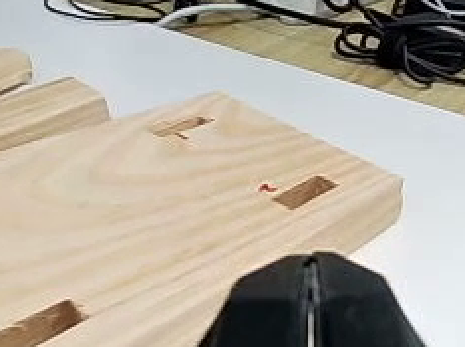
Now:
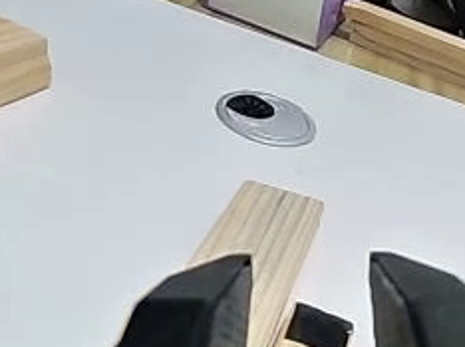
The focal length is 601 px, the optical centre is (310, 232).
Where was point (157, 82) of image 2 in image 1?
out of view
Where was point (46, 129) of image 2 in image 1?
[408, 267]
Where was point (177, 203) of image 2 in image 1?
out of view
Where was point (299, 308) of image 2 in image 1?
out of view
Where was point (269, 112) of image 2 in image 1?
out of view
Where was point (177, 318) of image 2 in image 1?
on the gripper
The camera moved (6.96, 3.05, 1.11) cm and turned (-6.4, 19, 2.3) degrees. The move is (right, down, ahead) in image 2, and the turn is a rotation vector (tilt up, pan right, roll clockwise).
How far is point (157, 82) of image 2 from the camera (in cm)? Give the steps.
In image 1: out of view, so can't triangulate
Depth by eye ≈ 33.6 cm
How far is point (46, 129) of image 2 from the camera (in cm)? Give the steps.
In image 1: (408, 267)
Lens distortion: small
Corrected for the turn = (408, 267) rotated by (6.4, -19, -2.3) degrees = (207, 199)
Shift in x = 207 - 46 = 161 px
Pixels from centre = 207 - 310 = -103 px
Depth = (focal length · move right - pixels from centre · move ahead) / shift = (601 · 6.96 - (-103) · 1.11) / 161 = (4182.96 - (-114.33)) / 161 = 4297.29 / 161 = 26.7 cm
